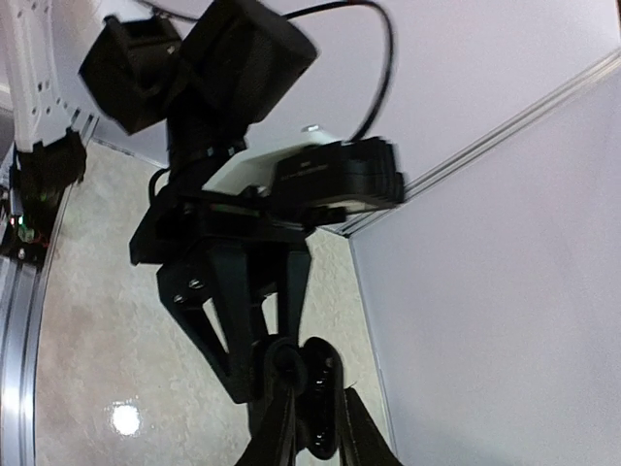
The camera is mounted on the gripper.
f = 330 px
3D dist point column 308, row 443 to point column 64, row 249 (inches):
17.2
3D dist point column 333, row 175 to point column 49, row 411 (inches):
16.9
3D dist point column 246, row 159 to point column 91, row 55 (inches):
6.4
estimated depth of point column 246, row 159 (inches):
5.7
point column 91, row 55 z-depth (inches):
7.0
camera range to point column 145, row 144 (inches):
22.0
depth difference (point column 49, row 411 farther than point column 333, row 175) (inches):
6.1
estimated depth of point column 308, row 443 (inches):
5.4
